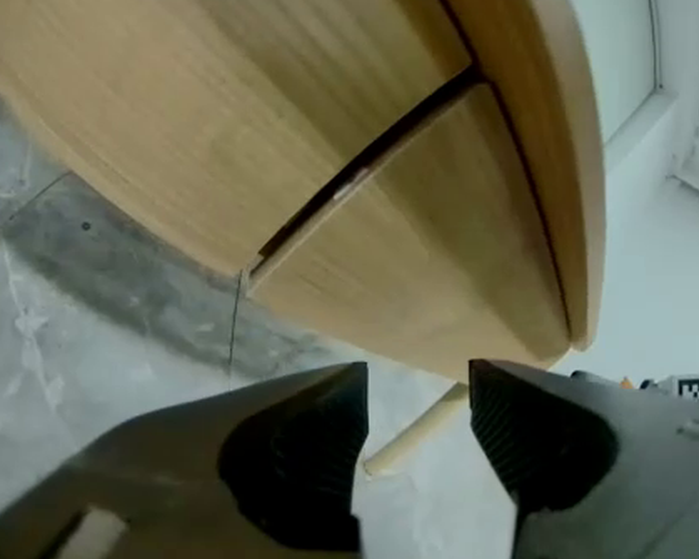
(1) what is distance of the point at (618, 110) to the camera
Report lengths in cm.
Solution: Estimated at 75.5cm.
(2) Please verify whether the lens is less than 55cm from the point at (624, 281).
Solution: no
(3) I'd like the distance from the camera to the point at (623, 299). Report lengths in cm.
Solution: Roughly 127.8cm.
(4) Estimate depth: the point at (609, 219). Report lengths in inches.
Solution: Estimated at 45.4in.
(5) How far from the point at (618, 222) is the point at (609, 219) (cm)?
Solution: approx 23.6cm
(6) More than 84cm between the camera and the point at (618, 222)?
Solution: yes
